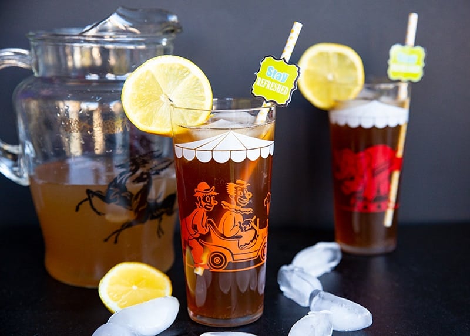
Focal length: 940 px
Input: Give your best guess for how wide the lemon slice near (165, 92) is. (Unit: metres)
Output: 0.062
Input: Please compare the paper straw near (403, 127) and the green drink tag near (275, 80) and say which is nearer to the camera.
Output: green drink tag
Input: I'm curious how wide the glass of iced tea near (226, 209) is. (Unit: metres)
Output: 0.061
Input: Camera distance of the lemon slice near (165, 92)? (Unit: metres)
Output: 0.656
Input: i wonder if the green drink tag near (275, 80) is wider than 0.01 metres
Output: Yes
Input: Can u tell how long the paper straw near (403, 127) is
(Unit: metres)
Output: 0.175
